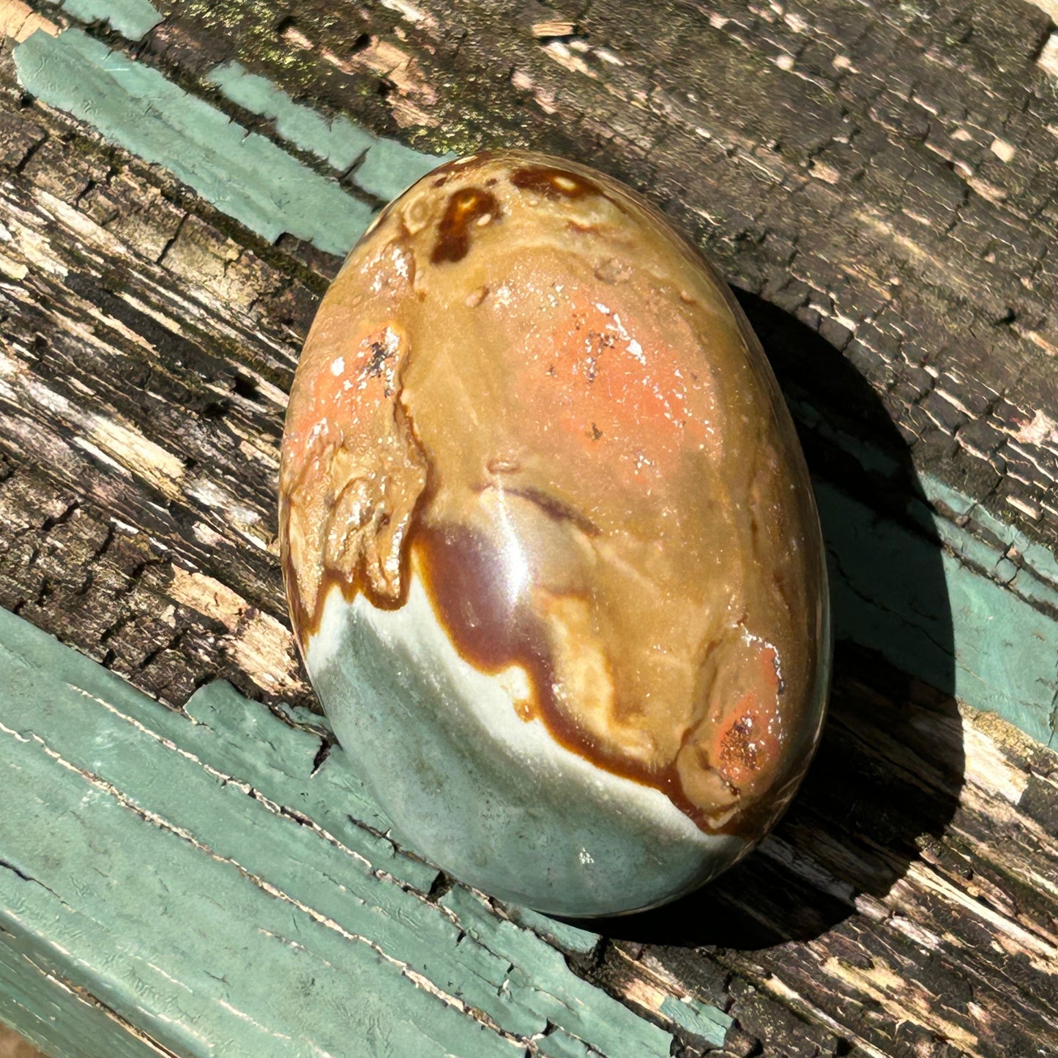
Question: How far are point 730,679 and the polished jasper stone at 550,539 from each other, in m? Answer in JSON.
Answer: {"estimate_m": 0.020}

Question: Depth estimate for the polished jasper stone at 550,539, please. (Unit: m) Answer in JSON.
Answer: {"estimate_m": 0.150}

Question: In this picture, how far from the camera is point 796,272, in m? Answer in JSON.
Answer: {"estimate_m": 0.188}

